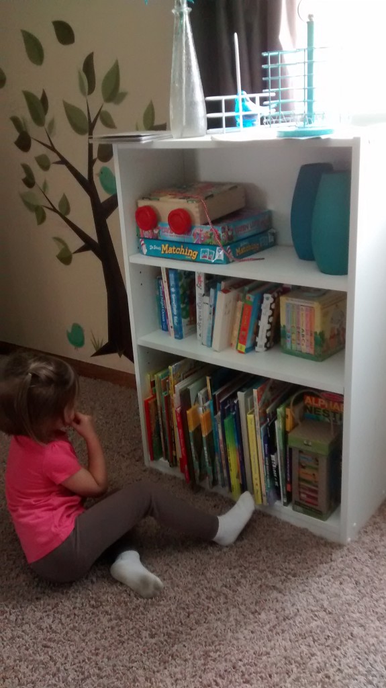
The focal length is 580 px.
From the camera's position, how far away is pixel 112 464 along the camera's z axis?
1835 millimetres

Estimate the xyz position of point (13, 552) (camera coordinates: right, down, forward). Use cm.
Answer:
(-47, 54, 150)

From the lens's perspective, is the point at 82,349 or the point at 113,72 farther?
the point at 82,349

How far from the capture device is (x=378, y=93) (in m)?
1.46

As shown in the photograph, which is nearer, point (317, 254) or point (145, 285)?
point (317, 254)

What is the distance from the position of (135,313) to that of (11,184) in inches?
43.5

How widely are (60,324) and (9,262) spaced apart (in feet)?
1.28

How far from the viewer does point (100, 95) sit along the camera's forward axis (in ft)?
6.49

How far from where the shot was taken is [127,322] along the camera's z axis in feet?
7.47

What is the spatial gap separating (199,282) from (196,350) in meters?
0.19

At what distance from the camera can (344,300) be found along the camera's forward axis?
143 cm

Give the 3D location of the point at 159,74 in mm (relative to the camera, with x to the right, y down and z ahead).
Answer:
(-107, -858, 1839)

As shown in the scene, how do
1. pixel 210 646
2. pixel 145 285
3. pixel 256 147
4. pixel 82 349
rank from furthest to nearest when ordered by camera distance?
1. pixel 82 349
2. pixel 145 285
3. pixel 256 147
4. pixel 210 646

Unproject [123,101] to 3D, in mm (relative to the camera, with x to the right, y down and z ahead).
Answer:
(-232, -815, 1937)

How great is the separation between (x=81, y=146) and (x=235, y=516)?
141 centimetres

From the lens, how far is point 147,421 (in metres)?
1.73

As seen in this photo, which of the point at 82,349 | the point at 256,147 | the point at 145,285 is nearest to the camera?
the point at 256,147

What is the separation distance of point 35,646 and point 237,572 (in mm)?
475

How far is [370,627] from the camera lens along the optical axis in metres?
1.21

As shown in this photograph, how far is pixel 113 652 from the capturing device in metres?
1.19

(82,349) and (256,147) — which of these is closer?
(256,147)

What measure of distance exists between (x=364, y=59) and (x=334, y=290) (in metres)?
0.59

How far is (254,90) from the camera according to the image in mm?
1584
